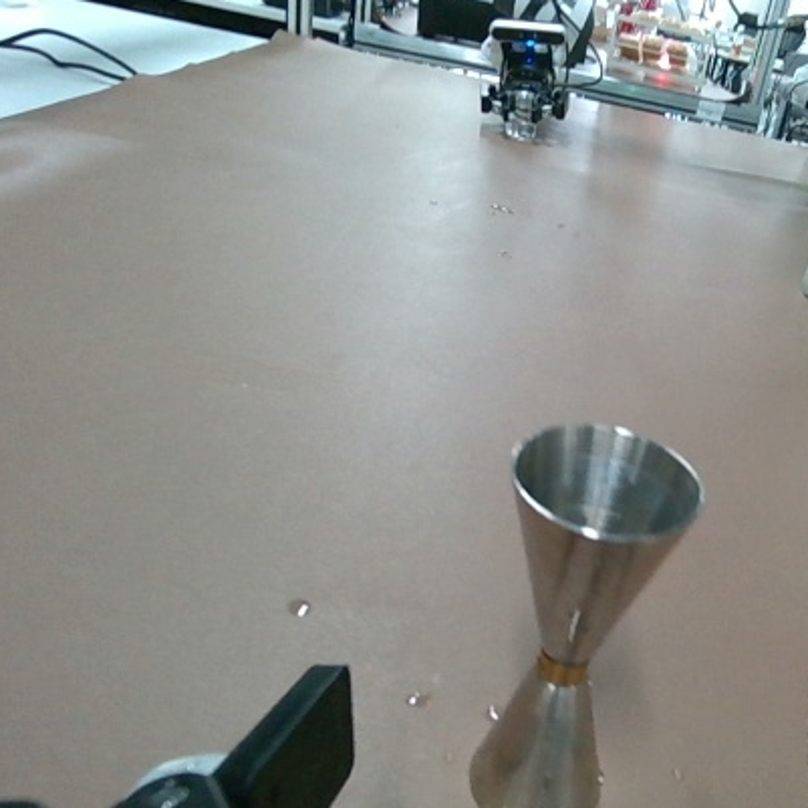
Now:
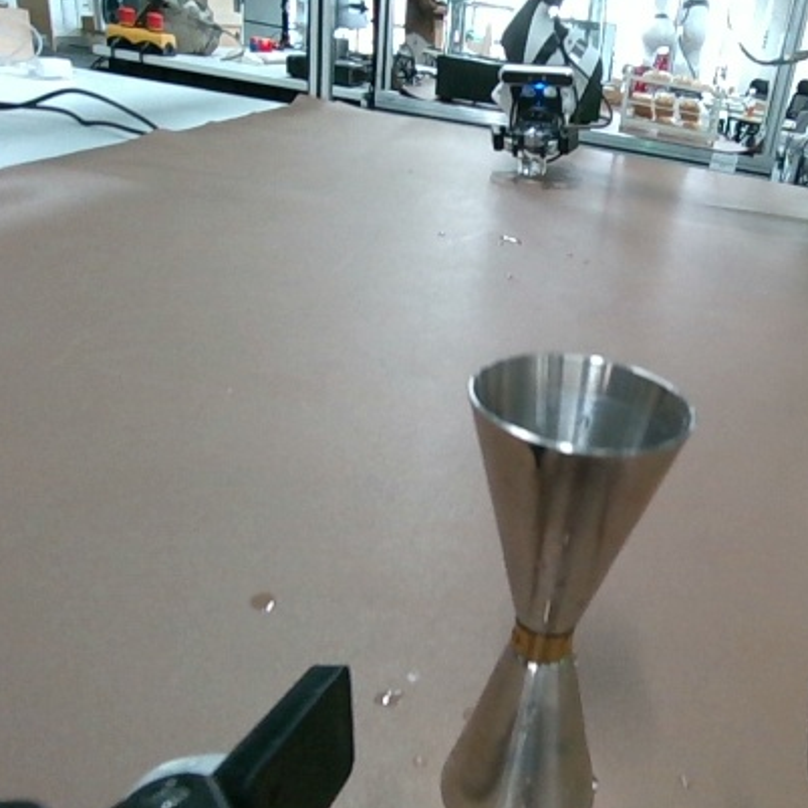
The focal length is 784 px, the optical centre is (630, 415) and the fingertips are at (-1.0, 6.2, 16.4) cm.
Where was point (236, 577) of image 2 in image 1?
[264, 581]
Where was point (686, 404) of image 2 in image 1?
[697, 482]
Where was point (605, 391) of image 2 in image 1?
[628, 458]
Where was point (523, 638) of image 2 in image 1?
[547, 665]
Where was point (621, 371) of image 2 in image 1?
[643, 443]
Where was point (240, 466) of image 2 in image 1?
[259, 467]
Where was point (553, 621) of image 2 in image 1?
[573, 654]
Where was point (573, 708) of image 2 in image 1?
[586, 720]
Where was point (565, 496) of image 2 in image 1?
[593, 567]
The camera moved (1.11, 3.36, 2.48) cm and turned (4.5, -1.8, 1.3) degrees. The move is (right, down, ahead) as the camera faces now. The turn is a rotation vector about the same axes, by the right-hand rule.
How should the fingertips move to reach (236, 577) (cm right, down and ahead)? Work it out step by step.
Same point in image 1: (264, 581)
Lens distortion: small
Without the rotation = (264, 581) rotated by (-4.5, 1.8, -1.3) degrees = (291, 652)
Parallax in y = 652 − 577 = 75 px
Pixels from centre = 652 − 415 = 237 px
Depth = (focal length × move down − pixels from centre × move ahead) / parallax = (784 × 3.36 − 237 × 2.48) / 75 = (2634.24 − 587.76) / 75 = 2046.48 / 75 = 27.3 cm
Right of the camera ≈ -13.9 cm
Down from the camera ≈ 5.7 cm
Offset = (right, down, depth) − fingertips = (-13.9, 5.7, 27.3) − (-1.0, 6.2, 16.4) = (-12.9, -0.5, 10.9) cm
Between the fingers? no
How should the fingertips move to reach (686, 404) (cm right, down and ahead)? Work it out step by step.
Same point in image 1: (697, 482)
Lens distortion: small
Without the rotation = (697, 482) rotated by (-4.5, 1.8, -1.3) degrees = (725, 543)
Parallax in y = 543 − 404 = 139 px
Pixels from centre = 543 − 415 = 128 px
Depth = (focal length × move down − pixels from centre × move ahead) / parallax = (784 × 3.36 − 128 × 2.48) / 139 = (2634.24 − 317.44) / 139 = 2316.8 / 139 = 16.7 cm
Right of the camera = (x − centre x) × depth / focal length = (686 − 630) × 16.7 / 784 = 1.2 cm
Down from the camera = (y − centre y) × depth / focal length = (404 − 415) × 16.7 / 784 = -0.2 cm
Offset = (right, down, depth) − fingertips = (1.2, -0.2, 16.7) − (-1.0, 6.2, 16.4) = (2.2, -6.4, 0.3) cm
Between the fingers? no
